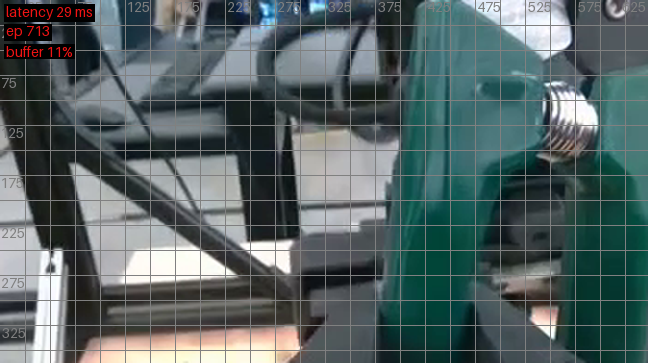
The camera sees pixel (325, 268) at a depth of twenty centimetres.
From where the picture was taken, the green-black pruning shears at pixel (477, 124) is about eight centimetres away.
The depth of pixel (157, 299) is sixty-five centimetres.
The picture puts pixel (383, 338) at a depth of nine centimetres.
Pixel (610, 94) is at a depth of nine centimetres.
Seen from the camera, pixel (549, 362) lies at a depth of seven centimetres.
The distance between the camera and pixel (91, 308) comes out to sixty-one centimetres.
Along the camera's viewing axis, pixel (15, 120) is fifty-three centimetres out.
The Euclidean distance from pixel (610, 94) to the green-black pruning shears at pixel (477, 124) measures two centimetres.
